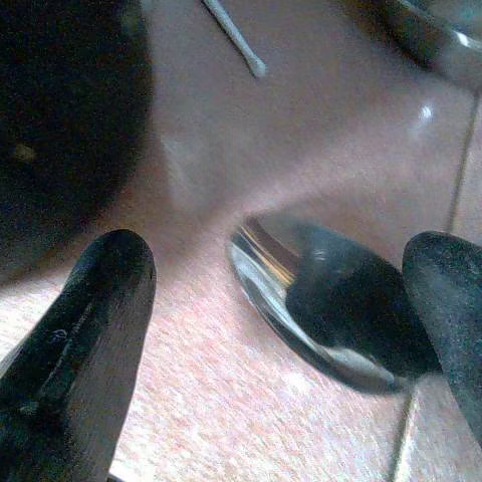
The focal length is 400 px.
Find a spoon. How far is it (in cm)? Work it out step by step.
Pixel: (331, 298)
Edges: (295, 352), (374, 253)
Size in the image = sqrt((374 - 295)**2 + (352 - 253)**2) = 127 px
Actual size ~ 3.8 cm
Depth = focal length * actual size / size in the image = 400 * 3.8 / 127 = 12.0 cm
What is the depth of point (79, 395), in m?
0.059
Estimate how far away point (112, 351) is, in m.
0.071
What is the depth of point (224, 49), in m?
0.187
